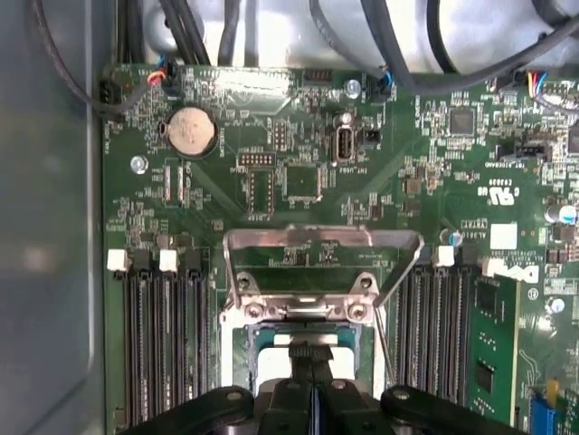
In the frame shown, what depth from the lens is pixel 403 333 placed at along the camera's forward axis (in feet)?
0.55

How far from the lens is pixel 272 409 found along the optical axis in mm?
96

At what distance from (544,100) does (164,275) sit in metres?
0.18

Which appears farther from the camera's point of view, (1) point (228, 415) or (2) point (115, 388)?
(2) point (115, 388)

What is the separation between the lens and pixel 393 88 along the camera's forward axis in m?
0.17

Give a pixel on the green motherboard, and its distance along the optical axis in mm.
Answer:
[298,173], 164 mm

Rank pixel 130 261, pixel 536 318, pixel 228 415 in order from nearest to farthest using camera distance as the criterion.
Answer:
pixel 228 415 < pixel 130 261 < pixel 536 318

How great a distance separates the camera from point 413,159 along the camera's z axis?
16.7cm

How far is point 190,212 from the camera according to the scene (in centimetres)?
16.2

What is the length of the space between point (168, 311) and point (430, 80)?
0.16 m

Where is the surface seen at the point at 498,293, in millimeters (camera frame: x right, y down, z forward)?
(87, 29, 147)

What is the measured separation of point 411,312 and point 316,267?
0.05 m

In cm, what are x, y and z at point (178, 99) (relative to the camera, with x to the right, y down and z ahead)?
(-5.0, -5.5, 16.0)

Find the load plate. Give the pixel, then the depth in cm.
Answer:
(321, 237), 16.3 cm

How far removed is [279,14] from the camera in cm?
17.5

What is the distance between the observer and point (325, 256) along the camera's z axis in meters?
0.17

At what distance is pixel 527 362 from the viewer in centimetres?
17.4

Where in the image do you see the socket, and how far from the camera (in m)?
(303, 311), 0.161 m

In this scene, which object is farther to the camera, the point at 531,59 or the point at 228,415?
the point at 531,59
